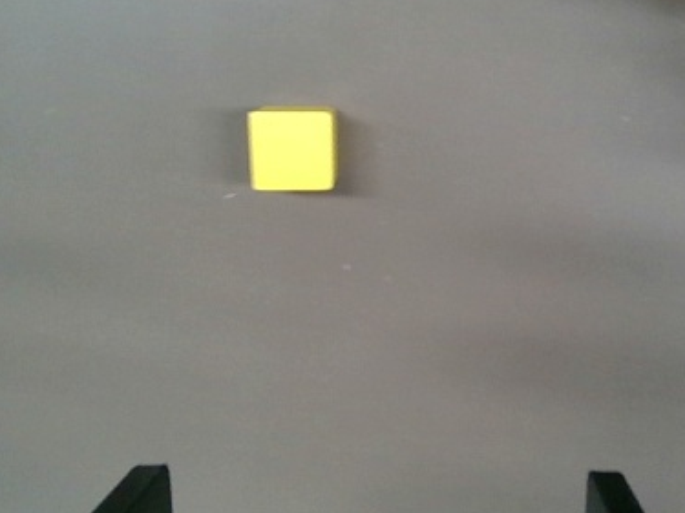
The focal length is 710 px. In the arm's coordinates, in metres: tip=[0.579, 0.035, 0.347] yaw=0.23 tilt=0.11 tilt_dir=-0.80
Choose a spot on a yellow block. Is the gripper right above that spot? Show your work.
Yellow block: pixel (291, 137)
Going straight down, the gripper lands at: (383, 212)
Gap right in the image ≈ -0.055 m
Gap up in the image ≈ 0.058 m
Image right, in the arm's axes = (cos(yaw), sin(yaw)) = (cos(0.23), sin(0.23)) = (0.974, 0.228)
Image up, in the arm's axes = (-sin(yaw), cos(yaw)) = (-0.228, 0.974)
Move = gap right × image right + gap up × image up = -0.055 × (0.974, 0.228) + 0.058 × (-0.228, 0.974) = (-0.067, 0.044) m
Goal = tip + move = (0.579, 0.035) + (-0.067, 0.044) = (0.512, 0.079) m
Distance to move = √((-0.067)² + 0.044²) = 0.080 m
Lined up (within 0.02 m)? 0.080 ≥ 0.02, so no
